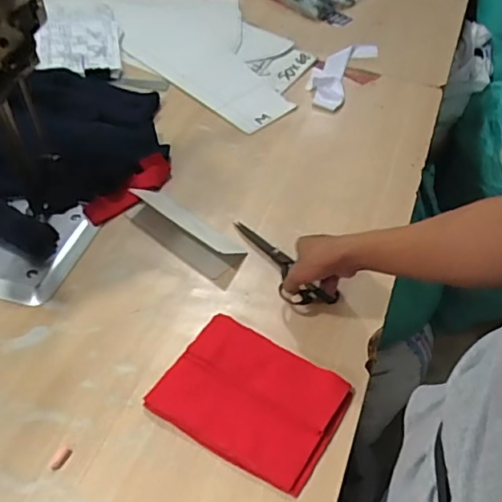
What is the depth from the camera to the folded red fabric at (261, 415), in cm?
69.0
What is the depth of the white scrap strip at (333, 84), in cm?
121.4
